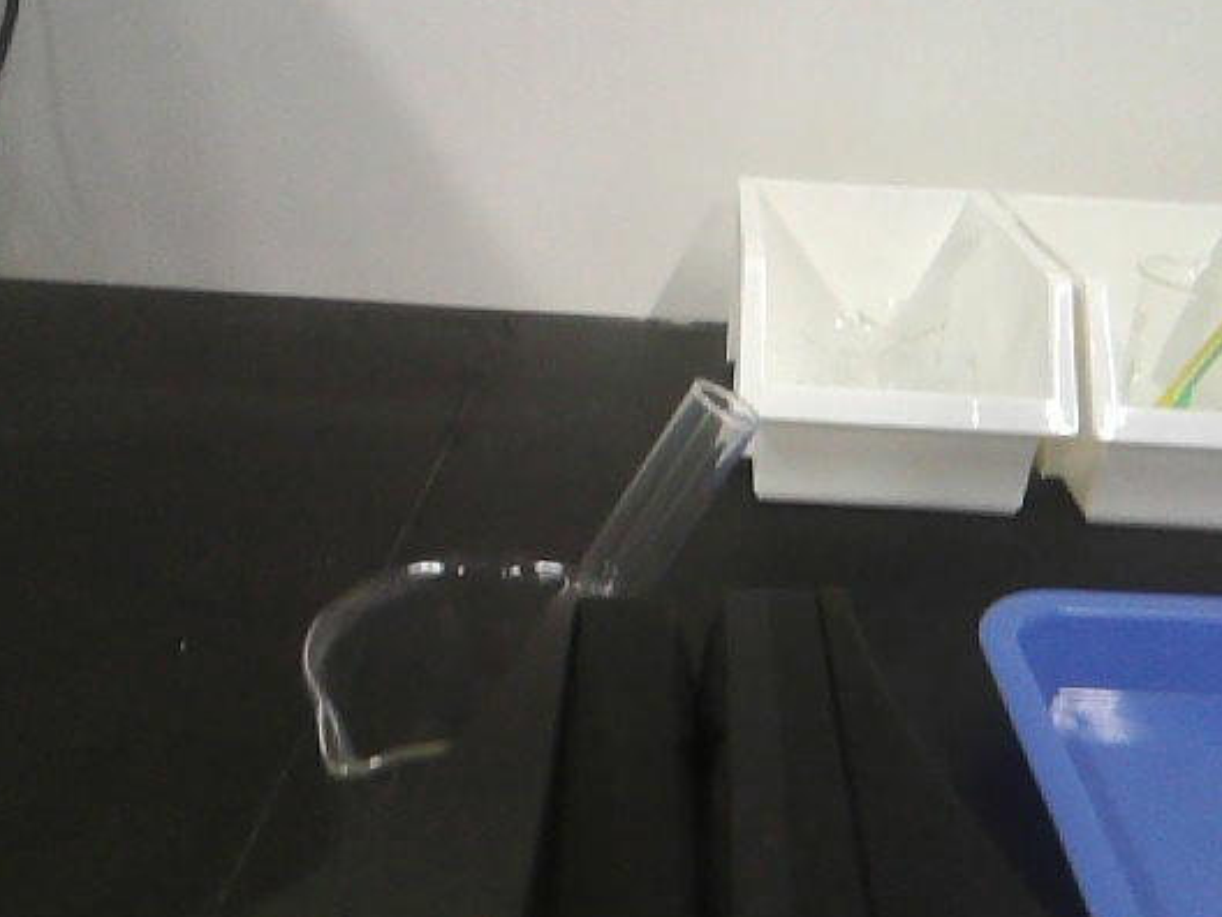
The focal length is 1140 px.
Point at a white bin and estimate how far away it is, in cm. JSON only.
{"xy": [903, 327], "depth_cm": 70.9}
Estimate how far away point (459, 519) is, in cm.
52.0
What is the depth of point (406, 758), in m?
0.261
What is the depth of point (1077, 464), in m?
0.555
